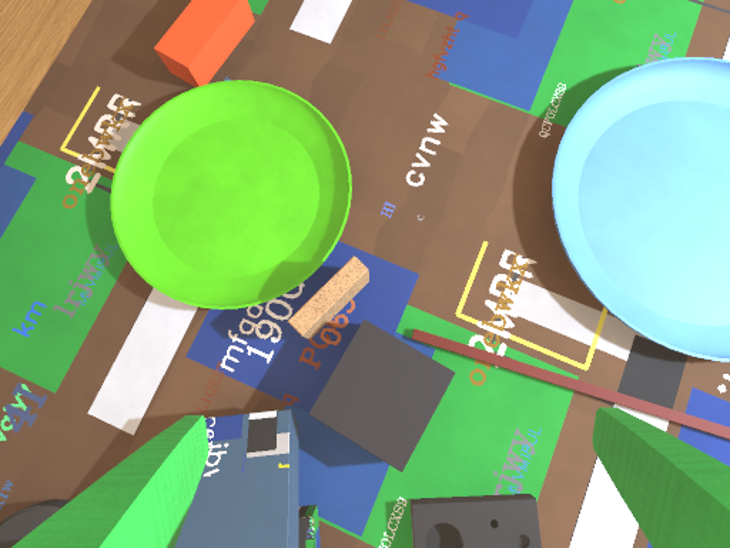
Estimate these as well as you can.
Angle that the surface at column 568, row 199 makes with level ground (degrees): 22
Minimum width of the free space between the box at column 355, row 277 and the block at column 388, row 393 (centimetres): 2.3
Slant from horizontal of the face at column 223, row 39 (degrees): 90
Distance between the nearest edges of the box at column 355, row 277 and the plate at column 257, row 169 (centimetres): 1.9
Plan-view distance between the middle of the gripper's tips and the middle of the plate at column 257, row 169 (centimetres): 20.5
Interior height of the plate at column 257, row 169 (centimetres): 1.4
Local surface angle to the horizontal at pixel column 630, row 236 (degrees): 0
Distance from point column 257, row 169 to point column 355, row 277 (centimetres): 14.4
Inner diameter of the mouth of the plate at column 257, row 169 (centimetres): 19.8
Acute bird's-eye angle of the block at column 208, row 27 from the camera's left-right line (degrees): 58
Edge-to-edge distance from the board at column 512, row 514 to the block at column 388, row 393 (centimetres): 2.8
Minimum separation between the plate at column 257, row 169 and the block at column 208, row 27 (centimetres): 0.9
